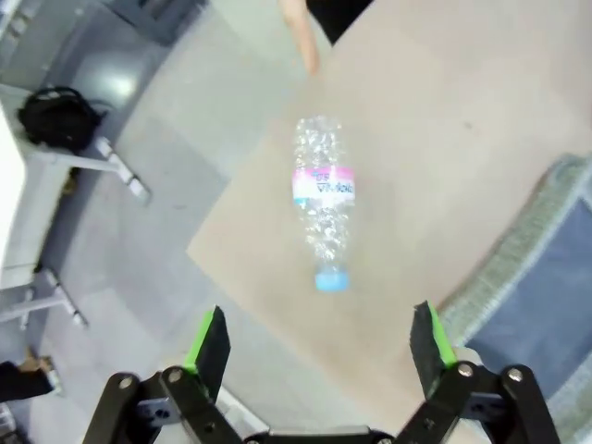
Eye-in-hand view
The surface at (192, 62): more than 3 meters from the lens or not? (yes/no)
No
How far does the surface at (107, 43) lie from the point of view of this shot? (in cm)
159.7 centimeters
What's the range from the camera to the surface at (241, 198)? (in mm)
380 millimeters
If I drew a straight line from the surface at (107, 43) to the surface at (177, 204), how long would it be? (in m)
1.211 meters
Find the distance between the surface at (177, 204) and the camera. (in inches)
57.4 inches
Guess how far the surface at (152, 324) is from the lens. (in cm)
154.9 centimeters
